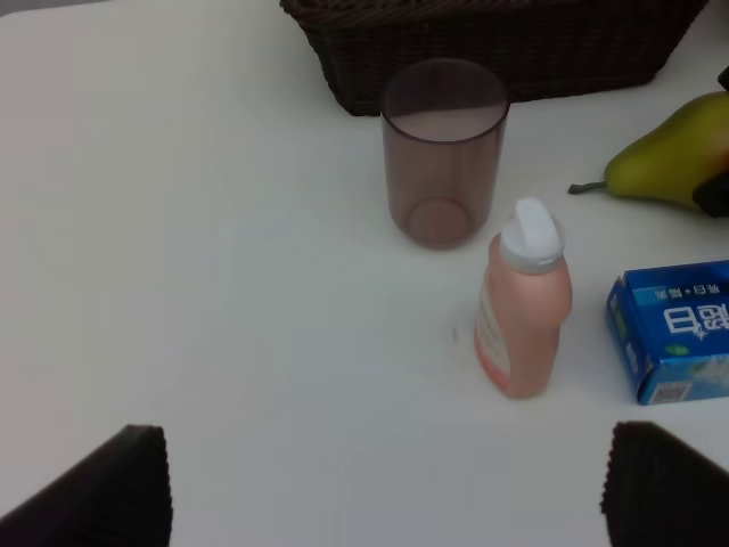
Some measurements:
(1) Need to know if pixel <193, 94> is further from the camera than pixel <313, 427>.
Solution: Yes
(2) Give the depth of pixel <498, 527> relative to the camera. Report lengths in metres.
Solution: 0.280 m
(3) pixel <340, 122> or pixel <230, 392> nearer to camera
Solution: Pixel <230, 392>
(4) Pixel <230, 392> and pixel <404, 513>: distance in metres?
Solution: 0.094 m
